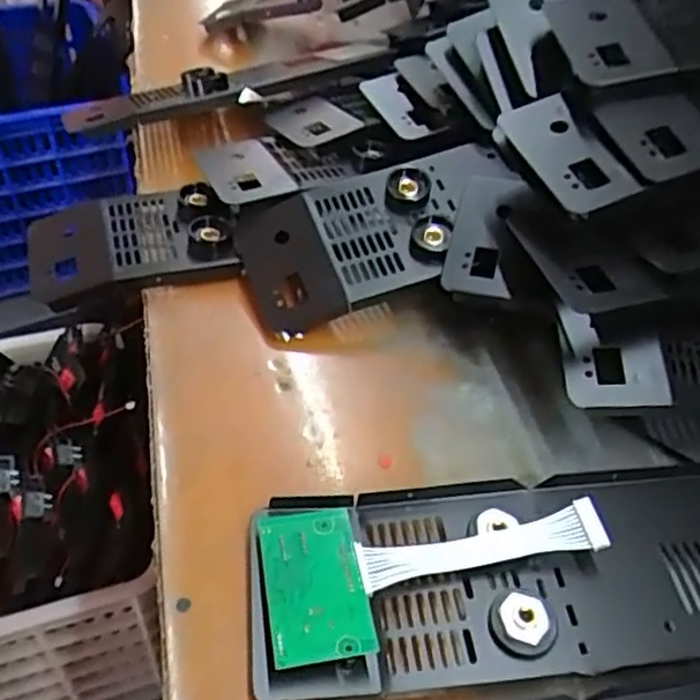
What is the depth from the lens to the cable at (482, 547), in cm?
34.2
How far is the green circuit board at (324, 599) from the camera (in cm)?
32.7
